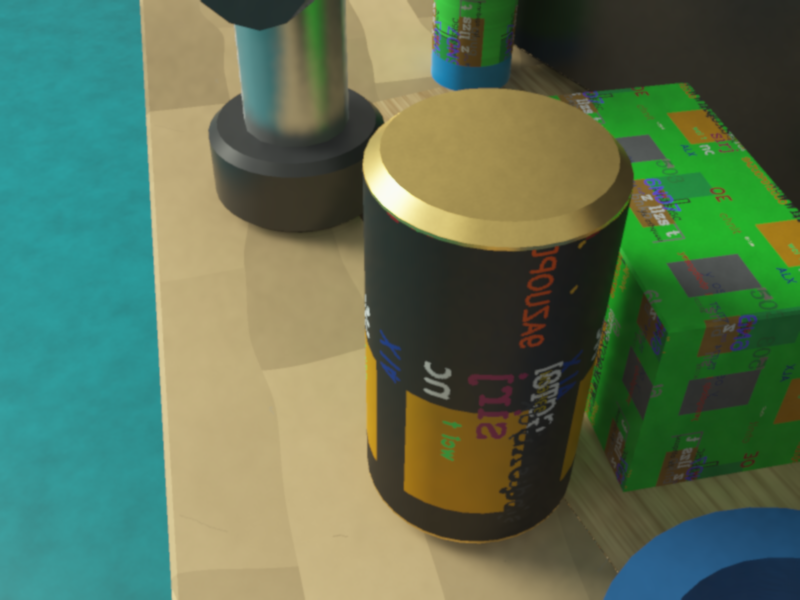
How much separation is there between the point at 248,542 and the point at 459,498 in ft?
0.22

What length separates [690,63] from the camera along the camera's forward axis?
0.41m

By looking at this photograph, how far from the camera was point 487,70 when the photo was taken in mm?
482

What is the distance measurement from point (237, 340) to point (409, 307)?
139 millimetres

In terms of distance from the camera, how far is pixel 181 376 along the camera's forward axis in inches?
13.40

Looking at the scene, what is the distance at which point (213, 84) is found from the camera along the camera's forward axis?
494mm

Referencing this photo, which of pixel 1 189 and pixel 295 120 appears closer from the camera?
pixel 295 120

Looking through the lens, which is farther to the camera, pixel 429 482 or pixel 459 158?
pixel 429 482

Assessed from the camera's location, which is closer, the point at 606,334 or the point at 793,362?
the point at 793,362

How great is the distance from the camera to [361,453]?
31.6 cm

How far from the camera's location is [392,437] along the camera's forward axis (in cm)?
27.0

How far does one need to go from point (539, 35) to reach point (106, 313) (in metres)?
1.09

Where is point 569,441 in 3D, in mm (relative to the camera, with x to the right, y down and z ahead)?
(49, 41, 272)

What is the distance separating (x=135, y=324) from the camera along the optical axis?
1418 millimetres

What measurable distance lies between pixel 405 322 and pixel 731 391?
0.354ft

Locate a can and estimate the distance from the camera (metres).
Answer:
(485, 304), 0.220 metres

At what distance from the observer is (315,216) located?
1.287 ft

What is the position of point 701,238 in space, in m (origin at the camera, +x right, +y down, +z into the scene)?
(0.091, -0.018, 0.286)
